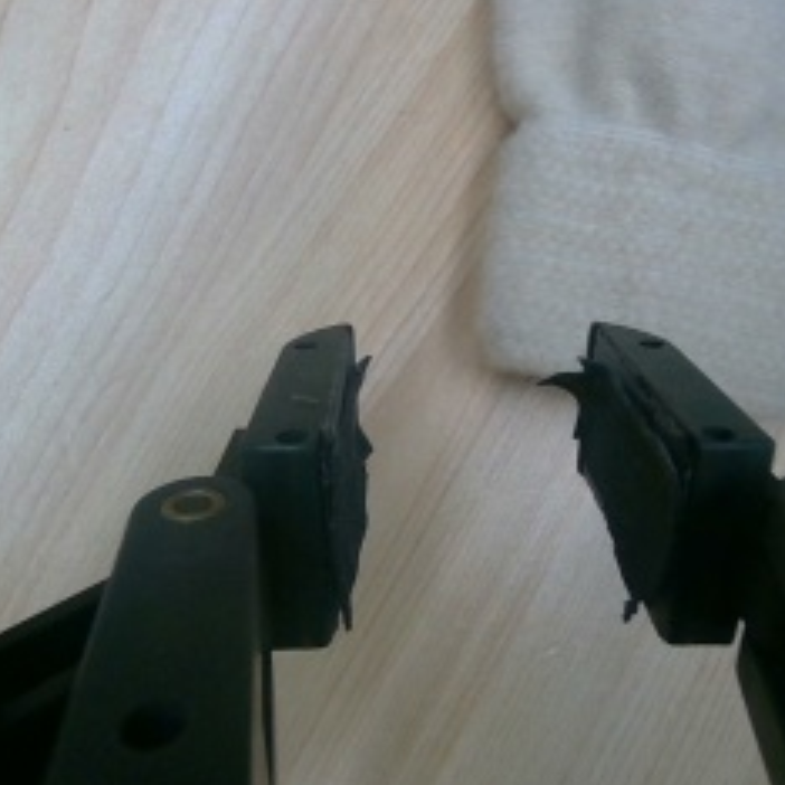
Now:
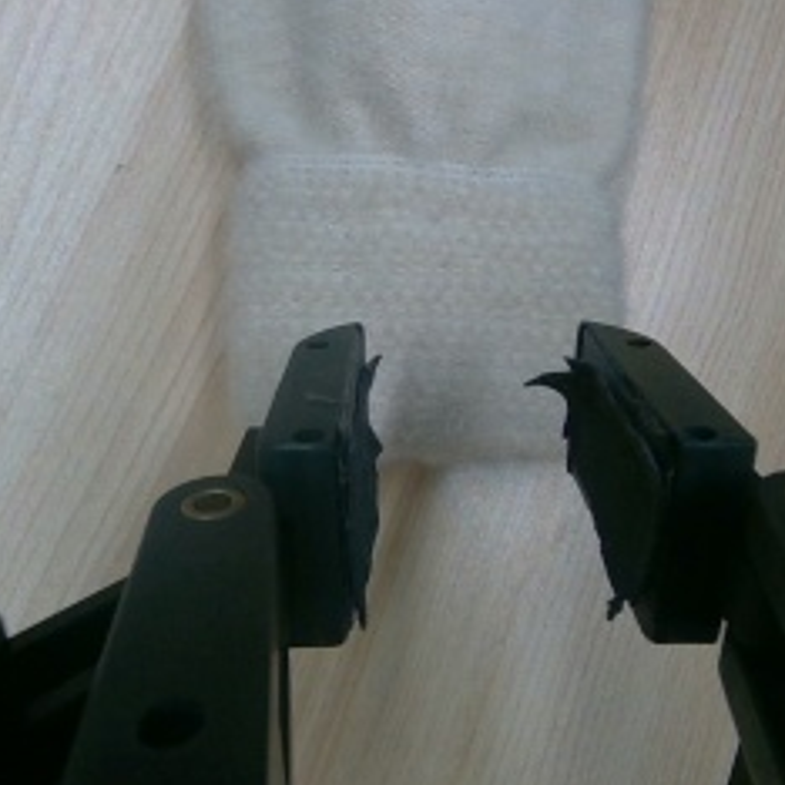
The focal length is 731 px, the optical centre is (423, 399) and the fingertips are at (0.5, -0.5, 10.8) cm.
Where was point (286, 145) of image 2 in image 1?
[561, 111]
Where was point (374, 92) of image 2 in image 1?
[646, 75]
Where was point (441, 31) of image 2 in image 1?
[715, 30]
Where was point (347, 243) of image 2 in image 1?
[601, 199]
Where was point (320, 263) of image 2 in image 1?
[576, 213]
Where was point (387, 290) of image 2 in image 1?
[630, 243]
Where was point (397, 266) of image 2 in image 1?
[642, 225]
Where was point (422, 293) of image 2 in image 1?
[660, 251]
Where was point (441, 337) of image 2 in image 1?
[671, 290]
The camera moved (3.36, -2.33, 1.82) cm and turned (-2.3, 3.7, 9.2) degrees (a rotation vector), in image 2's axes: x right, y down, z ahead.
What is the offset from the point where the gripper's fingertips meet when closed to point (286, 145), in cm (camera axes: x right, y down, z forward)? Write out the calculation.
In image 1: (561, 111)
Lens distortion: small
With the camera's turn undone = (561, 111) rotated by (2.3, -3.7, -9.2) degrees = (464, 64)
Parallax in x = 464 - 286 = 178 px
Pixels from centre = 464 - 423 = 41 px
Depth = (focal length * move right - pixels from centre * move ahead) / parallax = (731 * 3.36 - 41 * 1.82) / 178 = (2456.16 - 74.62) / 178 = 2381.54 / 178 = 13.4 cm
Right of the camera = (x - centre x) * depth / focal length = (286 - 423) * 13.4 / 731 = -2.5 cm
Down from the camera = (y - centre y) * depth / focal length = (145 - 399) * 13.4 / 731 = -4.7 cm
From the fingertips = (right, down, depth) - fingertips = (-2.5, -4.7, 13.4) - (0.5, -0.5, 10.8) = (-3.0, -4.2, 2.6) cm
Between the fingers? no
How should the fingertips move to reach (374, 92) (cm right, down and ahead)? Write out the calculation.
In image 1: (646, 75)
Lens distortion: small
With the camera's turn undone = (646, 75) rotated by (2.3, -3.7, -9.2) degrees = (543, 16)
Parallax in x = 543 - 374 = 169 px
Pixels from centre = 543 - 423 = 120 px
Depth = (focal length * move right - pixels from centre * move ahead) / parallax = (731 * 3.36 - 120 * 1.82) / 169 = (2456.16 - 218.4) / 169 = 2237.76 / 169 = 13.2 cm
Right of the camera = (x - centre x) * depth / focal length = (374 - 423) * 13.2 / 731 = -0.9 cm
Down from the camera = (y - centre y) * depth / focal length = (92 - 399) * 13.2 / 731 = -5.5 cm
From the fingertips = (right, down, depth) - fingertips = (-0.9, -5.5, 13.2) - (0.5, -0.5, 10.8) = (-1.4, -5.0, 2.4) cm
Between the fingers? no
